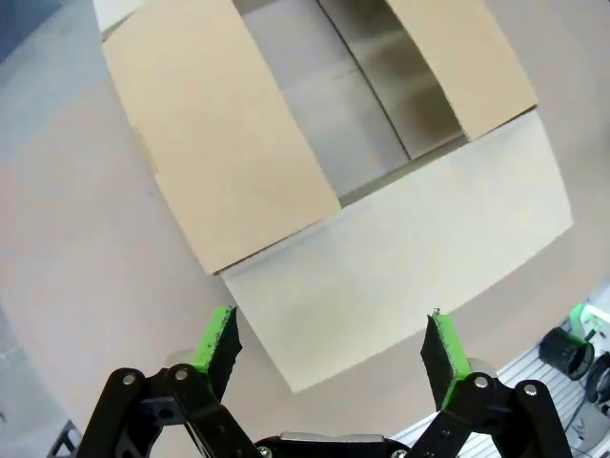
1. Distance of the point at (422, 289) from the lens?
11.2 in.
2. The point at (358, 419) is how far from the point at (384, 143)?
13.6 in.
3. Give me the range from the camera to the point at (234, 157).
9.7 in.
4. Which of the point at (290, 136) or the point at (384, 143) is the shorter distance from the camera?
The point at (290, 136).
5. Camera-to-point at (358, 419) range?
15.9 in.
